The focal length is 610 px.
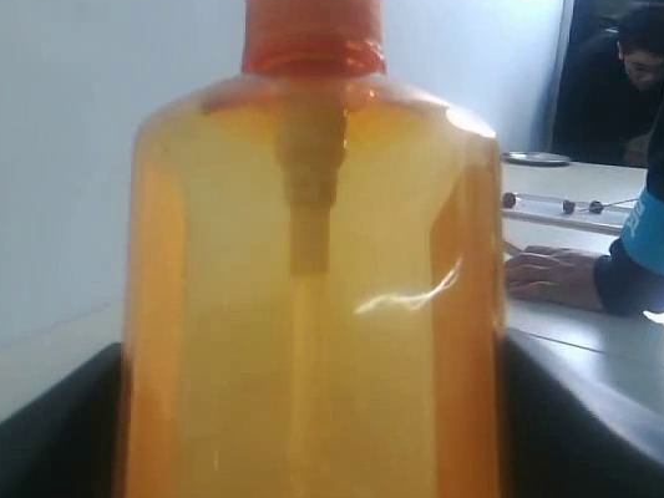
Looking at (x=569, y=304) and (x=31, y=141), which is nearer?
(x=31, y=141)

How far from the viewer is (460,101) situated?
1376 mm

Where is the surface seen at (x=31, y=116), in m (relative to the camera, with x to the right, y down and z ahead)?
(-0.272, -0.120, 0.547)

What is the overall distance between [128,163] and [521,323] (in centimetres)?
44.4

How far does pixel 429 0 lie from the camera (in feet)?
3.729

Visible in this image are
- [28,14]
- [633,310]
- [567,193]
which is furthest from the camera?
[567,193]

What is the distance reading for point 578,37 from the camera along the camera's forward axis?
194.2cm

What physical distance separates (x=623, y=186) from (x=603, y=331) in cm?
83.7

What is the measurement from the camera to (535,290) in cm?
69.0

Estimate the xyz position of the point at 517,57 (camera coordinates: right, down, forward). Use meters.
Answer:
(0.487, -0.504, 1.633)

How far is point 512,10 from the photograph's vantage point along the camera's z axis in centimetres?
152.4

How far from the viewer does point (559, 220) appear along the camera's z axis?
105.2cm

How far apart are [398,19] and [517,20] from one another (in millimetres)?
659

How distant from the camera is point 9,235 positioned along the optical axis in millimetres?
557

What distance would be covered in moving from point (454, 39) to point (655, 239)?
80.9 centimetres

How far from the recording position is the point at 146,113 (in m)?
0.656
